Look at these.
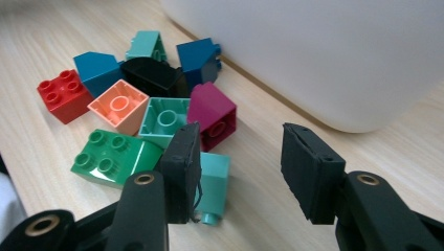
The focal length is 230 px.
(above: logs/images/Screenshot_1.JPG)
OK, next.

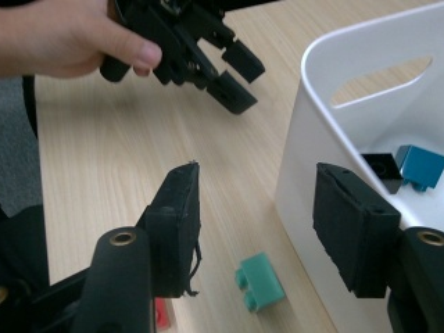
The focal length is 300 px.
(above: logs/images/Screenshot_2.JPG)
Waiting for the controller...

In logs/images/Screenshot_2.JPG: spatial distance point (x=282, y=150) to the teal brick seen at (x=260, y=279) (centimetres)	13.6
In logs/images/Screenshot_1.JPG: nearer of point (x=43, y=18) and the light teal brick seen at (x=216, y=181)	light teal brick seen at (x=216, y=181)
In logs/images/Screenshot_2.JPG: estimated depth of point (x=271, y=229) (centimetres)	25.1
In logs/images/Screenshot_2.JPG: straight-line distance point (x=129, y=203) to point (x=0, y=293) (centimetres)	21.1
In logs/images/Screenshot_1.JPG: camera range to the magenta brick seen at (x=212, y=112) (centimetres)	14.3
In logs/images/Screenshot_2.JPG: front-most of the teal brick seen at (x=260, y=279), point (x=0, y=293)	point (x=0, y=293)
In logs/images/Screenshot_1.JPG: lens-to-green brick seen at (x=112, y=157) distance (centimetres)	14.3
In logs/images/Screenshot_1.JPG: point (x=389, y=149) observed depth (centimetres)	15.9
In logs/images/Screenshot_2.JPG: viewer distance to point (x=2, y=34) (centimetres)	22.9
